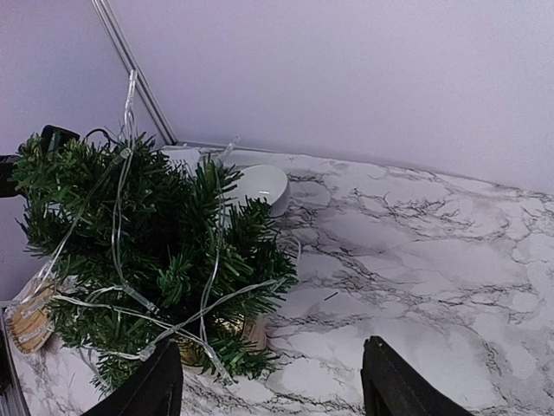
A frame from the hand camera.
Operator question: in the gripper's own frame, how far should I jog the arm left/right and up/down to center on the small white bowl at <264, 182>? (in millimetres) 7 to the left and 91 down
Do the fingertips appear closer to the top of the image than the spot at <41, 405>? yes
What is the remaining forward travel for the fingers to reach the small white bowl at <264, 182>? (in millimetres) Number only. 391
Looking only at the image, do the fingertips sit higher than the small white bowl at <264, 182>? no
